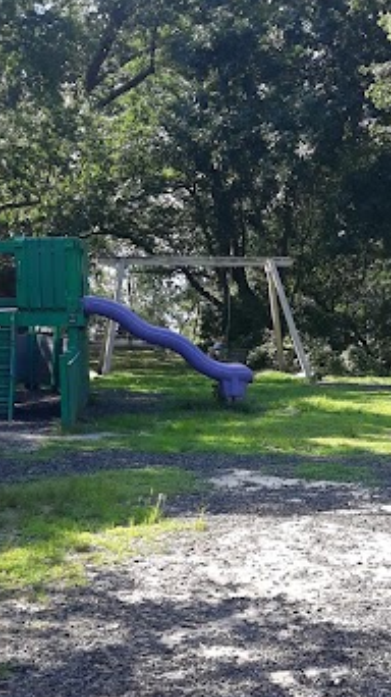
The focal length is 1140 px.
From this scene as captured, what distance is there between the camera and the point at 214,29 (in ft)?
78.9

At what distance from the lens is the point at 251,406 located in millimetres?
15676

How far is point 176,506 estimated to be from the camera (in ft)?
27.4

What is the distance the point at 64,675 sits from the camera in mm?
4665

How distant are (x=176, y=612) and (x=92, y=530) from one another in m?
2.05

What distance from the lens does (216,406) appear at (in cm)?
1564

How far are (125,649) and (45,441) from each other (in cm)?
731

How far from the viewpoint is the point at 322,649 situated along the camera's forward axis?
4.94m

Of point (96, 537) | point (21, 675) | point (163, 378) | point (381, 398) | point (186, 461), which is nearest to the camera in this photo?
point (21, 675)

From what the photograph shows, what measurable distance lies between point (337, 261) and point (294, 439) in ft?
51.4

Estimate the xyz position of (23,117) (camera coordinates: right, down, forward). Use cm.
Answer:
(-332, -443, 2296)

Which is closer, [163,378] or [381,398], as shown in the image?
[381,398]

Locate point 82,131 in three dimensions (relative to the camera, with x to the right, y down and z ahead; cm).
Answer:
(-230, -440, 2418)

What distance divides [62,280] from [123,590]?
29.6 ft

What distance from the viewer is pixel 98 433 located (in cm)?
1295

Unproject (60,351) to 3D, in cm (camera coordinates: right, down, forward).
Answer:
(-196, 6, 1674)

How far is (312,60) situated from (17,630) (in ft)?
66.6

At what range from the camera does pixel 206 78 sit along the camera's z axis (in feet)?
81.6

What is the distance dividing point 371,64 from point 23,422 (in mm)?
12791

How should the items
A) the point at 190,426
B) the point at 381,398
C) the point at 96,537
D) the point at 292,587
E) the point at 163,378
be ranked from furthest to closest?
the point at 163,378 → the point at 381,398 → the point at 190,426 → the point at 96,537 → the point at 292,587

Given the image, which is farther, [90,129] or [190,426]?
[90,129]

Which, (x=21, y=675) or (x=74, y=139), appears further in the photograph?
(x=74, y=139)

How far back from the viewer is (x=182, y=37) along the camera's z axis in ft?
81.6
